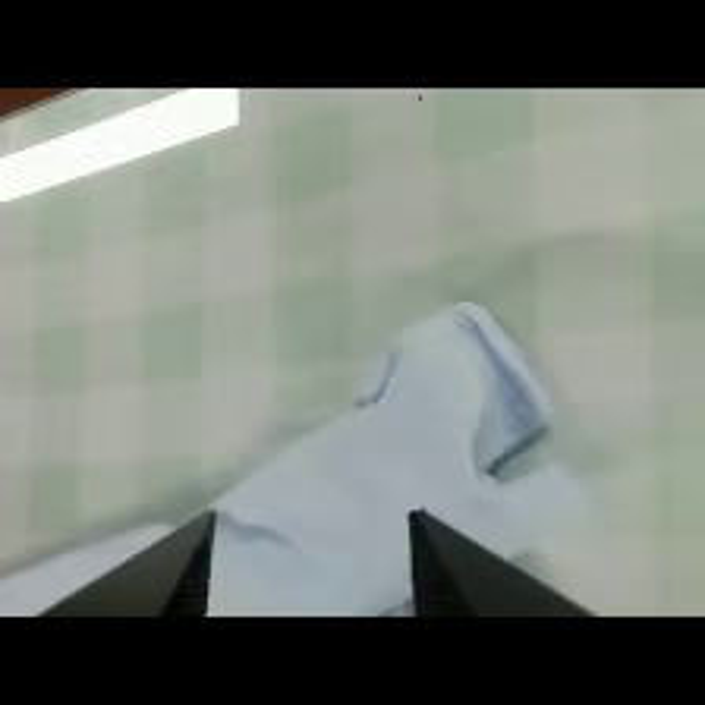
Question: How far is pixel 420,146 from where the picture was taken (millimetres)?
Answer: 294

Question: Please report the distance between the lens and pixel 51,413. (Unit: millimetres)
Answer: 390

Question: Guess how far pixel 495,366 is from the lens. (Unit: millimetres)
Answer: 274

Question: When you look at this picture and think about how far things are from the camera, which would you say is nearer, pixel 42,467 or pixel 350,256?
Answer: pixel 350,256

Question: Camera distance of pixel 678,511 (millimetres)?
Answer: 244

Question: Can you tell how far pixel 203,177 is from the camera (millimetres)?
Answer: 347

